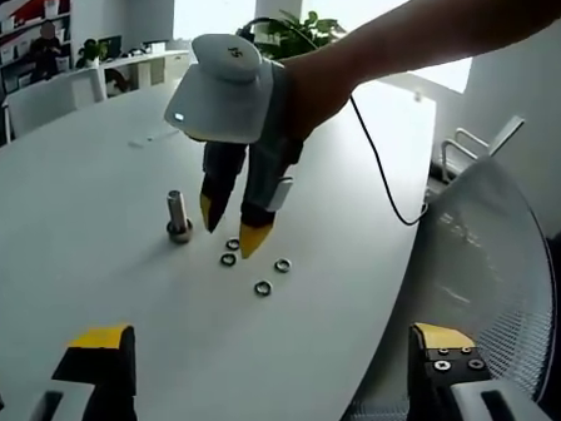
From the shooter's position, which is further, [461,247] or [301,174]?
[301,174]

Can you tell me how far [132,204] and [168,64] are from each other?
9.552ft

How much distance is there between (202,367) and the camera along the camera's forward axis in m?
0.20

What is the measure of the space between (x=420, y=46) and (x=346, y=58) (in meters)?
0.07

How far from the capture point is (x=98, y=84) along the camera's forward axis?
2.325 feet

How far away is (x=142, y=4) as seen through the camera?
275.7 cm

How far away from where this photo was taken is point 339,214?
1.313 ft

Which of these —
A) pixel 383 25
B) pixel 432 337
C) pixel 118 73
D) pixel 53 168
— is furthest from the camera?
pixel 118 73

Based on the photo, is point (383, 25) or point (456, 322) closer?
point (383, 25)

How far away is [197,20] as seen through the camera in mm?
2742

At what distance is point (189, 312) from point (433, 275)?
319 mm

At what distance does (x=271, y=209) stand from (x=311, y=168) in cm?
29.9

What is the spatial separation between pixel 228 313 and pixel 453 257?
337 millimetres

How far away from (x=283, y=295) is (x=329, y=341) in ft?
0.23

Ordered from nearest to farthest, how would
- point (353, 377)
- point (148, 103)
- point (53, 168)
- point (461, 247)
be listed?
point (353, 377)
point (461, 247)
point (53, 168)
point (148, 103)

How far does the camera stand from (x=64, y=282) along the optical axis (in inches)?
8.95

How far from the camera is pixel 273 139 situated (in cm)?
19.6

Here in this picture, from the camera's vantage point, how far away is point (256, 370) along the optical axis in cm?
20.3

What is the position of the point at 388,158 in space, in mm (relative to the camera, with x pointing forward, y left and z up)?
(613, -270, 129)

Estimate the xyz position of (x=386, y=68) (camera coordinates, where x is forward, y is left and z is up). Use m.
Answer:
(0.201, -0.097, 0.128)

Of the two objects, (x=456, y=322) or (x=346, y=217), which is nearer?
(x=456, y=322)

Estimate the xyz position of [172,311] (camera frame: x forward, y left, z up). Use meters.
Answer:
(0.236, 0.107, -0.101)

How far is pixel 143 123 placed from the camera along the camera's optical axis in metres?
0.63
